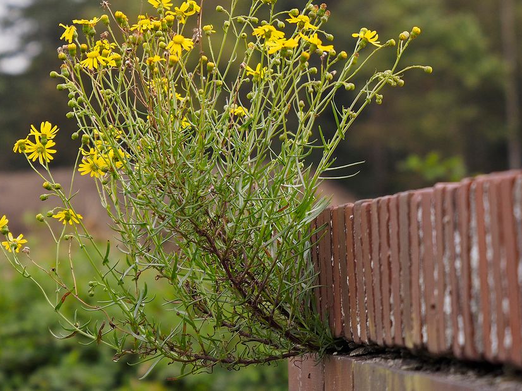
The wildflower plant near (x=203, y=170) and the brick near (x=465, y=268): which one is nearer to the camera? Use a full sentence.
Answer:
When the wildflower plant near (x=203, y=170) and the brick near (x=465, y=268) are compared by distance to the camera, the closer is the brick.
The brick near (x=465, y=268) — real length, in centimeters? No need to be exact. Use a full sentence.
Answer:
Along its longest axis, the brick near (x=465, y=268) measures 19 cm.
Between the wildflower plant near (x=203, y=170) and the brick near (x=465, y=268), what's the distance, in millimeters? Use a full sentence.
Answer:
The real-world distance between the wildflower plant near (x=203, y=170) and the brick near (x=465, y=268) is approximately 391 mm.
